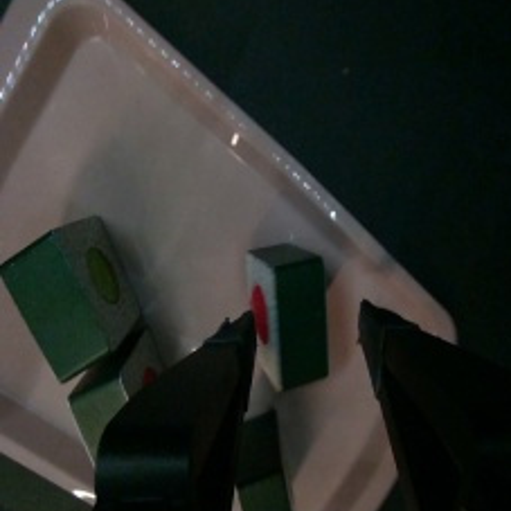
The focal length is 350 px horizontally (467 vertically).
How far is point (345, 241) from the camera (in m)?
0.16
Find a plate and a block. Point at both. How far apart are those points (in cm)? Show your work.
Plate: at (100, 115), depth ~ 14.0 cm
Block: at (70, 289), depth ~ 11.5 cm
Difference across the image ~ 5.2 cm
Depth difference = 14.0 - 11.5 = 2.5 cm
Distance = sqrt(difference across the image**2 + depth difference**2) = sqrt(5.2**2 + 2.5**2) = 5.8 cm
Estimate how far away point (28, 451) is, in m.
0.15
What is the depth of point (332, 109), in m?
0.15
